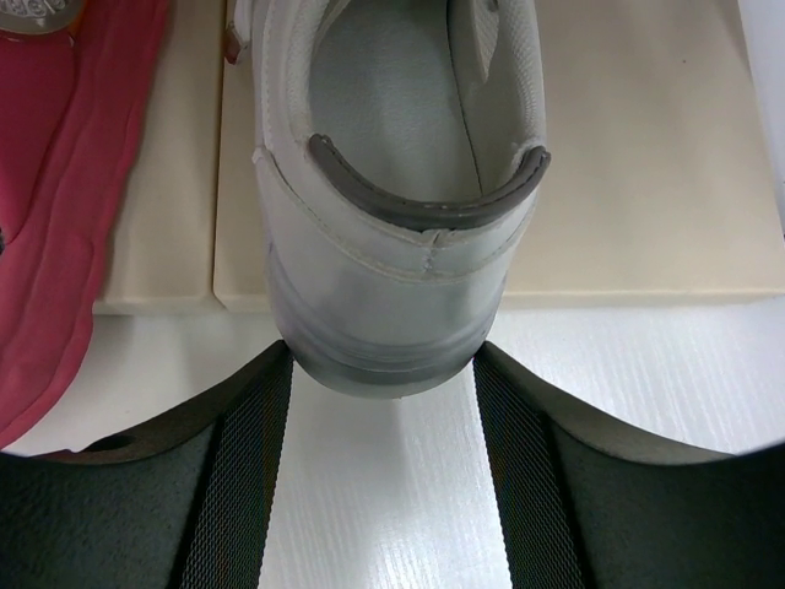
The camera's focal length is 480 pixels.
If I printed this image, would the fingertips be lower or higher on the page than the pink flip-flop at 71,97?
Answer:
The fingertips are lower in the image.
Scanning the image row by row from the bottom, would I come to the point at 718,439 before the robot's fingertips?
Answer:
Yes.
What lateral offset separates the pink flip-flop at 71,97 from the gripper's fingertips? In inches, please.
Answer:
Close to 3.7 inches left.
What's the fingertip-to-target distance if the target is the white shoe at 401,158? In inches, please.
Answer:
approx 2.9 inches
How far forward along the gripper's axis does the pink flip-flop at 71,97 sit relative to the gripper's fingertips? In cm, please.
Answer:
Around 5.8 centimeters forward.
